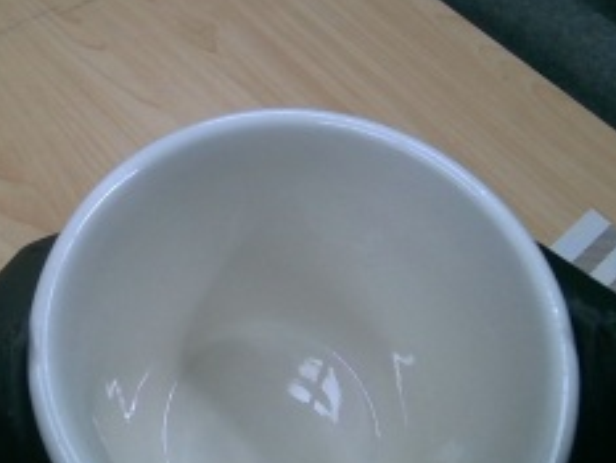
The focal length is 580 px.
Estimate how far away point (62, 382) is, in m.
0.070
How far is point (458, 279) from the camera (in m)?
0.085
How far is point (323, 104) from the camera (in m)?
0.385
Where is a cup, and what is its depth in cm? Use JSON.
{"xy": [305, 332], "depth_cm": 10.8}
